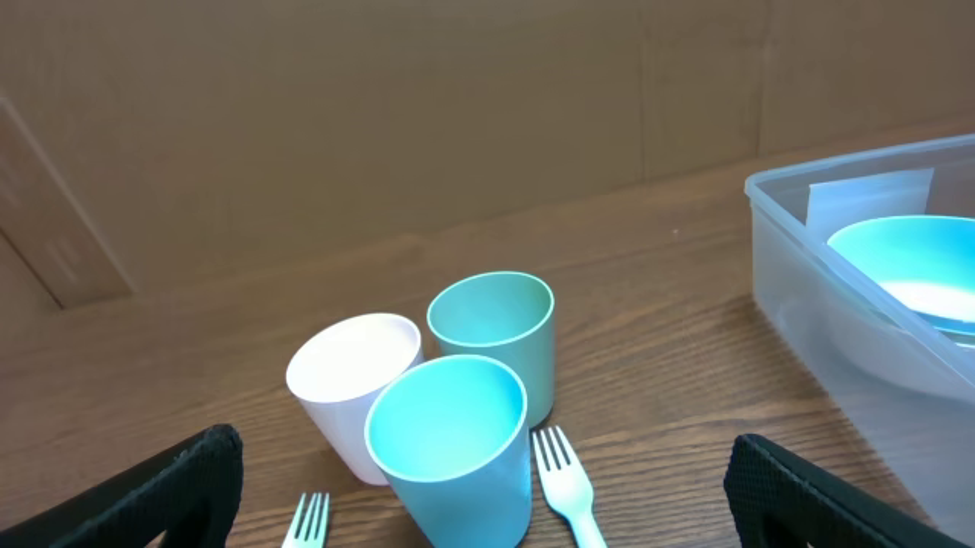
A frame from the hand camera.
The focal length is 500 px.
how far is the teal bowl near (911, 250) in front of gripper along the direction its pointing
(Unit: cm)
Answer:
Estimated 23.4 centimeters.
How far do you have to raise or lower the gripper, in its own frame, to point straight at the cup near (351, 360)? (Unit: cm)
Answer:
Move 10.7 centimeters down.
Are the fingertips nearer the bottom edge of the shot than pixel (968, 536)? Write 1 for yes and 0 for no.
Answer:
0.
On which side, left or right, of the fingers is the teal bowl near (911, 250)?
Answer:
I'm going with right.
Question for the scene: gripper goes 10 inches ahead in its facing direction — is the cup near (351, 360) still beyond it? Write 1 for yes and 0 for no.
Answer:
0
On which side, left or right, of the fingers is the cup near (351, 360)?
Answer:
Going by the photo, left.
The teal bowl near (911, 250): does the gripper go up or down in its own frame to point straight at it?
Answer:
It's down in the gripper's frame.
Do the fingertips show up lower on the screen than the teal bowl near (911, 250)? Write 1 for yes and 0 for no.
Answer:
1.
